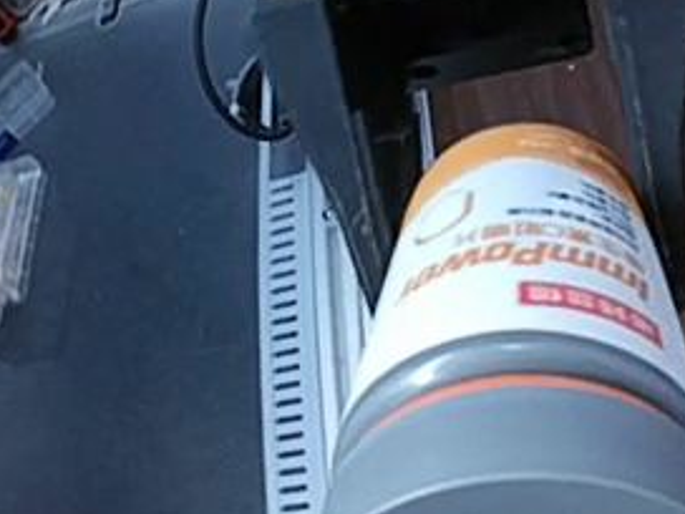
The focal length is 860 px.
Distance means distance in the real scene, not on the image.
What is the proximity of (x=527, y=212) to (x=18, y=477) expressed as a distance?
1.794 feet

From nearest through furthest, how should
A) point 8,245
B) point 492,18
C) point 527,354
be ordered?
1. point 527,354
2. point 492,18
3. point 8,245

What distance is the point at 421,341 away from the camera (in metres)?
0.11

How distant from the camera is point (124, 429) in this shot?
0.56 meters

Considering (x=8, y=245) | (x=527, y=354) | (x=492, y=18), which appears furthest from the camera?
(x=8, y=245)

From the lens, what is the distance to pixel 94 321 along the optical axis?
2.002 feet

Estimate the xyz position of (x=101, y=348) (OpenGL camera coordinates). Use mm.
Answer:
(-173, -67, -597)

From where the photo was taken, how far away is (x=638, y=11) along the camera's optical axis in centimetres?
14.8

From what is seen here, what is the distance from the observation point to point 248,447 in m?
0.52

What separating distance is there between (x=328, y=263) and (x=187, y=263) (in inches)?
4.35

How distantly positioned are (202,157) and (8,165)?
0.19 metres

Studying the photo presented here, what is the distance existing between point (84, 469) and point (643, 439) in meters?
0.53

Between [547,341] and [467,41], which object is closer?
[547,341]

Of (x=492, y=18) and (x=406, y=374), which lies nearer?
(x=406, y=374)

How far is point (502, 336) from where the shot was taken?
100 millimetres

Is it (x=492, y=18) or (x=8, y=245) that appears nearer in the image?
(x=492, y=18)

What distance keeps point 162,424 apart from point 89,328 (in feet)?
0.34

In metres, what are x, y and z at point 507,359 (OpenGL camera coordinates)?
(0.019, -0.012, -0.097)

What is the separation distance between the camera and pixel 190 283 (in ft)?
1.95

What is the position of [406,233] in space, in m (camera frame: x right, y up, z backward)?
(0.011, 0.004, -0.148)

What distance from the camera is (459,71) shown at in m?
0.21

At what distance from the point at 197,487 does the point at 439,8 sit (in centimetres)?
39.9

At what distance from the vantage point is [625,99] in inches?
6.02
